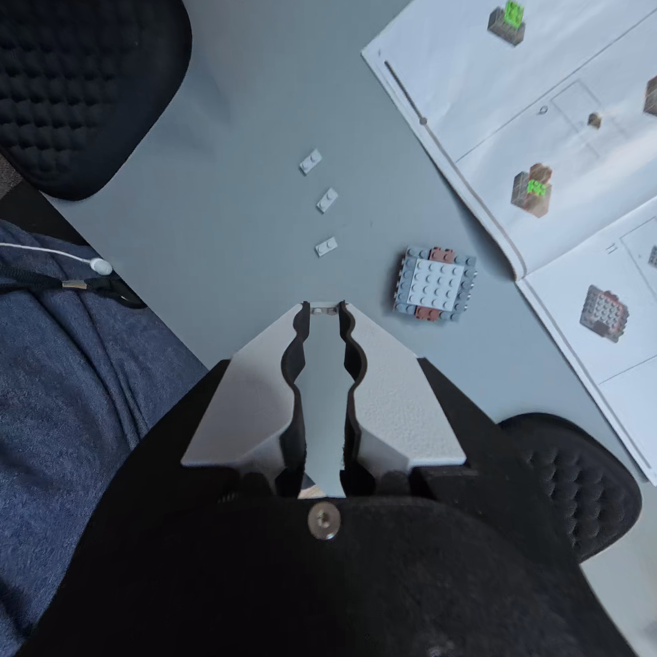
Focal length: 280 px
(1) Tell me how much more distant the surface at (122, 189) is than the surface at (451, 301). Answer in inches.
Solution: 1.3 inches.
(2) How far back from the lens is the surface at (504, 164), in inches?
Solution: 7.2 inches.
(3) If you measured straight from the surface at (451, 301) to the surface at (322, 218) with a ruler, what would you get, in inches?
Solution: 4.5 inches.
(4) How far is the surface at (47, 525) from where the picture was taken, in inches?
Solution: 6.5 inches.
